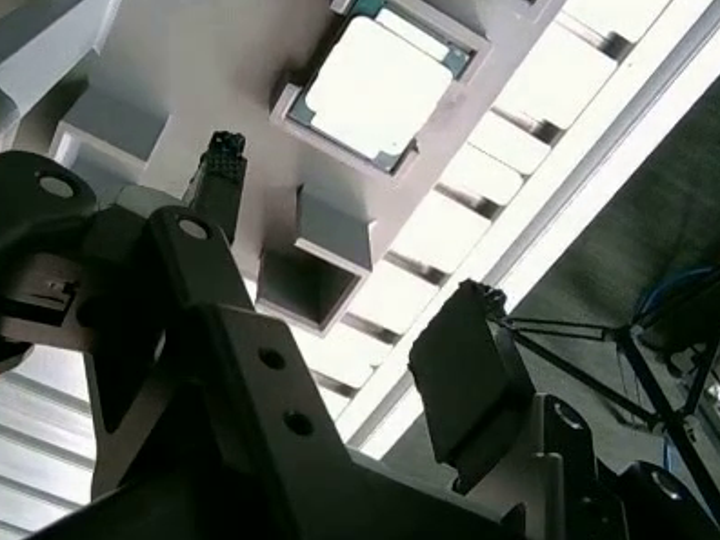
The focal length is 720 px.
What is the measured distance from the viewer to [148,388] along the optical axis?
0.316 feet

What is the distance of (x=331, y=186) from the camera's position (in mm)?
302

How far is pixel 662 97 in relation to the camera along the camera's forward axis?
0.974 feet

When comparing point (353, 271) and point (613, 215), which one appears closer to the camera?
point (353, 271)

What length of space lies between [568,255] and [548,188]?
1.07m

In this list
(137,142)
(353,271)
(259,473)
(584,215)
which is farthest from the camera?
(584,215)

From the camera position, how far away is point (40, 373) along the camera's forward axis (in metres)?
0.36

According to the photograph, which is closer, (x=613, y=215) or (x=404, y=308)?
(x=404, y=308)

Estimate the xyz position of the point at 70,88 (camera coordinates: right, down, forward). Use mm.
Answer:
(-113, -71, 274)

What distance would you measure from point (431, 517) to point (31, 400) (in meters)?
0.34

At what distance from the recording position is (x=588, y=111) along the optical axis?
29.9cm

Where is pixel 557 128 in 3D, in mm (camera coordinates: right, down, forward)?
(80, -57, 303)

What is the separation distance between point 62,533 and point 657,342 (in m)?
1.47

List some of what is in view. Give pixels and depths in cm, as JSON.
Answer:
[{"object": "hollow grey block", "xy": [324, 251], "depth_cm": 27.3}]

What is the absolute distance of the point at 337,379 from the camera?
36.8 cm

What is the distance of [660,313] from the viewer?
1355 millimetres

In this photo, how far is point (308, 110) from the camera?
27.1 centimetres

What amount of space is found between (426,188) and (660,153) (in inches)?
41.68
